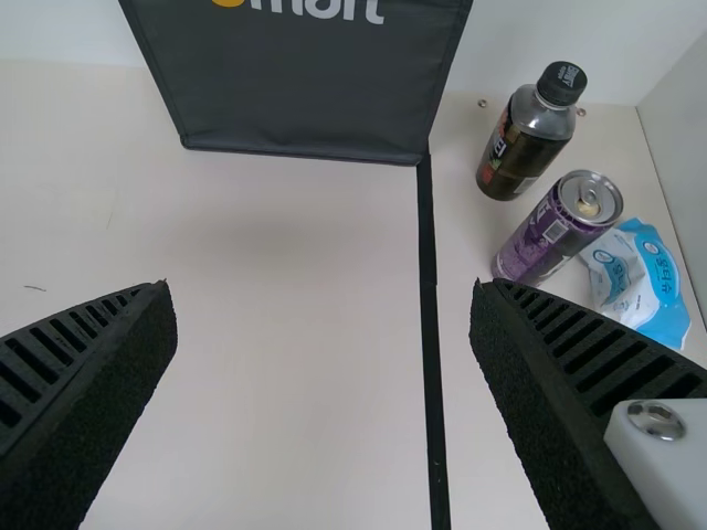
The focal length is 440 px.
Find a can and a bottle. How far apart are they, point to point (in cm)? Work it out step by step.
Can: at (582, 204), depth ≈ 35.3 cm
Bottle: at (534, 129), depth ≈ 42.3 cm
Gap across the image ≈ 8.4 cm
Depth gap = 42.3 - 35.3 = 7.0 cm
Straight-line distance = √(gap across the image² + depth gap²) = √(8.4² + 7.0²) = 10.9 cm
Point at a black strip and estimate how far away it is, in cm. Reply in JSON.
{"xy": [425, 209], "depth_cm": 51.8}
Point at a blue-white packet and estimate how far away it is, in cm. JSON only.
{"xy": [634, 276], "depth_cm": 42.4}
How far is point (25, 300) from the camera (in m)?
0.44
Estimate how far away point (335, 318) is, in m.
0.45
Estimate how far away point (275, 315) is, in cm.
44.9
